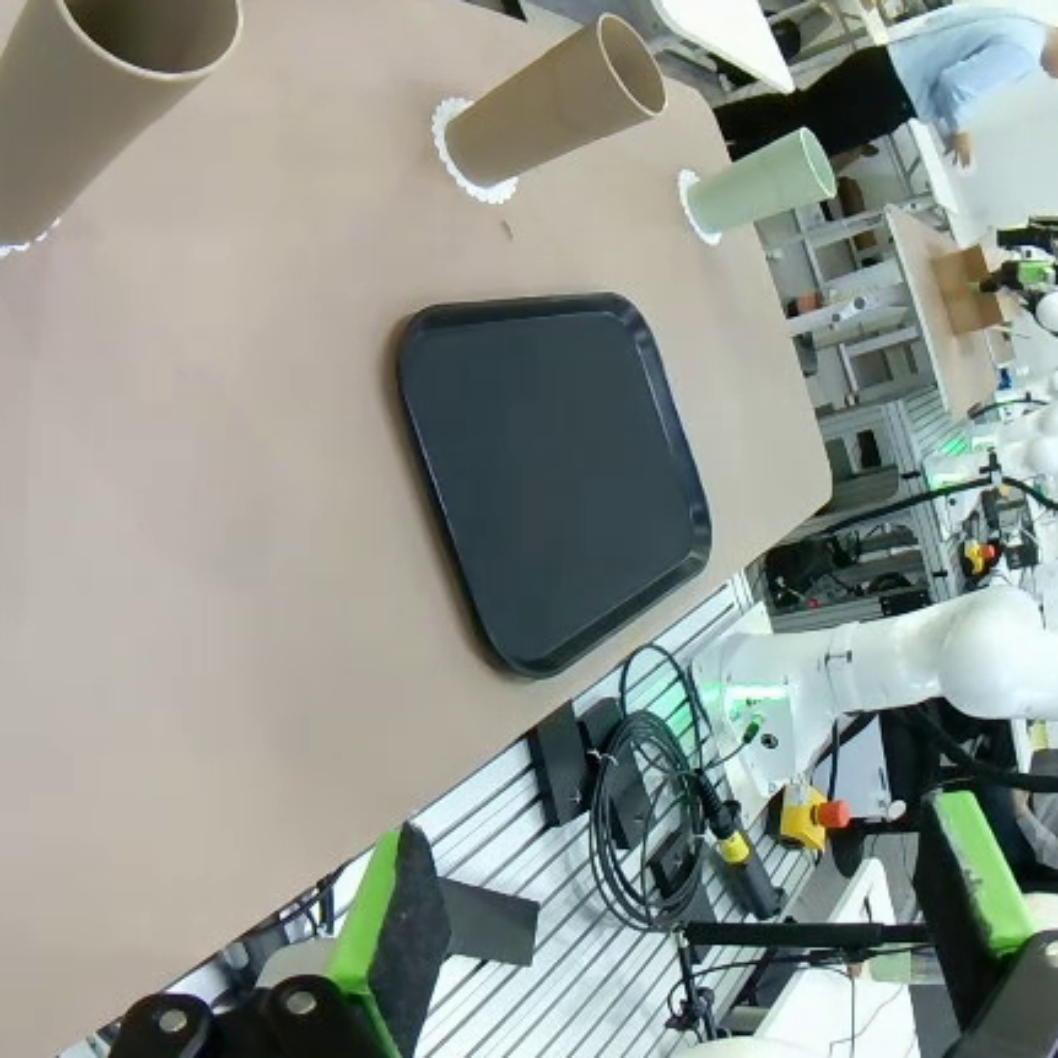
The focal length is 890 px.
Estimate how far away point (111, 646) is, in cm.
36.5
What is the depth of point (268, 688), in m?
0.43
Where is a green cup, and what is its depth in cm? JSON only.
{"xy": [789, 175], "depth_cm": 95.9}
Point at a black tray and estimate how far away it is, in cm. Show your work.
Position in the image: (538, 398)
Edge pixels: (505, 304), (613, 633)
Span in the image = √((613 − 505)² + (633 − 304)²) = 346 px
Actual span ≈ 26.6 cm
Depth = focal length × actual span / span in the image = 890 × 26.6 / 346 = 68.4 cm
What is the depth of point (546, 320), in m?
0.69
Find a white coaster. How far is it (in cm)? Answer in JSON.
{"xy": [494, 195], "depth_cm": 67.2}
